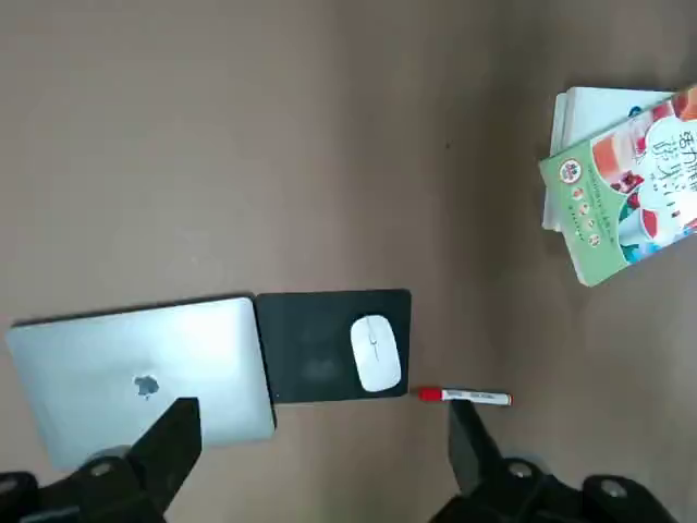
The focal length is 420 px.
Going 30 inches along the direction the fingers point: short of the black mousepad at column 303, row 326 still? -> No.
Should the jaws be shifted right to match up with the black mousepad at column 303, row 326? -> No.
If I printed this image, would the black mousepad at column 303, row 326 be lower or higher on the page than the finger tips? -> Higher.
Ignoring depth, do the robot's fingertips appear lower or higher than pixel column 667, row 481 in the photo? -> Higher.
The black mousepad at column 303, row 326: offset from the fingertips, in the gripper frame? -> 2.4 inches left, 3.1 inches down, 15.8 inches forward.
